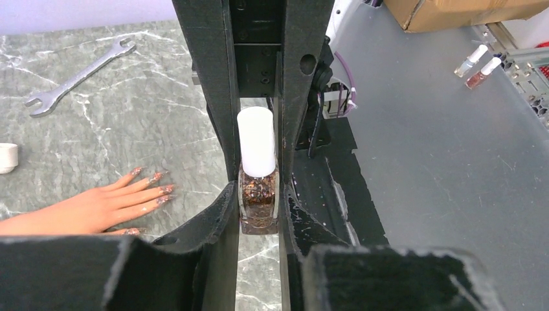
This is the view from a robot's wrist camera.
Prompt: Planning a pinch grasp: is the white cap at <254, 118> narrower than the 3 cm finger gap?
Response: yep

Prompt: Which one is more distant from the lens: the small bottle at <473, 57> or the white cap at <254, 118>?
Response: small bottle

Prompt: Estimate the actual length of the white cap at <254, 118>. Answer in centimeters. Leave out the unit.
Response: 3.1

